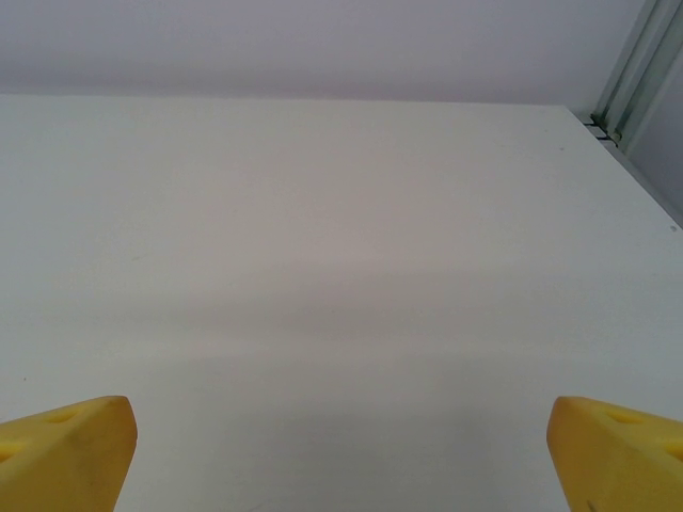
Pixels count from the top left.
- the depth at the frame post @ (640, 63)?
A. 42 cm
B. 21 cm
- A.
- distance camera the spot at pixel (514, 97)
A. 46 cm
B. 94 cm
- A.
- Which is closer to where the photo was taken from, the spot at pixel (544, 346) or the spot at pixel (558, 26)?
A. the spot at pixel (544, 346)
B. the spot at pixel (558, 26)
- A.
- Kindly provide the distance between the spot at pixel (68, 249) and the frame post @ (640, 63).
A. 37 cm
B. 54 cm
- B.
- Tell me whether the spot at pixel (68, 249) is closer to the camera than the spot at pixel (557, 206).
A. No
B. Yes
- B.
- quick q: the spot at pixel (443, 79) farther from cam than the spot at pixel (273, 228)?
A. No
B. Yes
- B.
